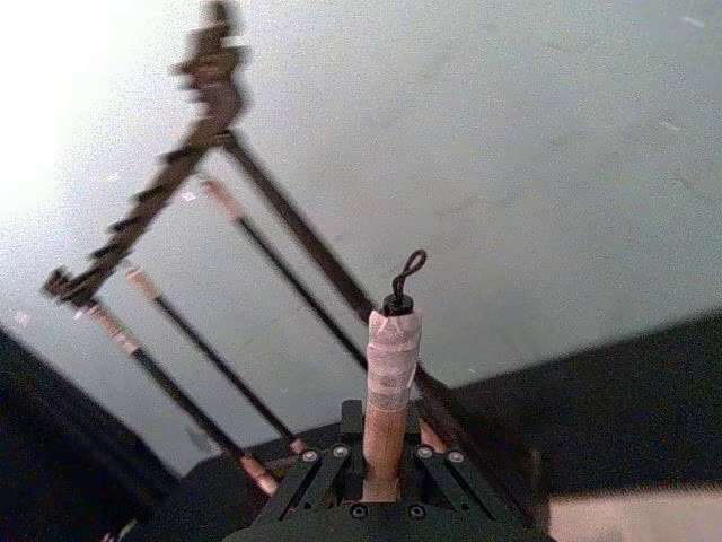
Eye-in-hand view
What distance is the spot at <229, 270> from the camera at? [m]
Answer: 0.558
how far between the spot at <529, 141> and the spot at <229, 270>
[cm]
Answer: 37.9
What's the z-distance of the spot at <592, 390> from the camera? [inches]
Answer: 14.6
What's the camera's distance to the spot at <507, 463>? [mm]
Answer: 296
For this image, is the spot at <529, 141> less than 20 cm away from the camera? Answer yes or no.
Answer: No
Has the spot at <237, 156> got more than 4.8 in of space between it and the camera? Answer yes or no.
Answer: Yes
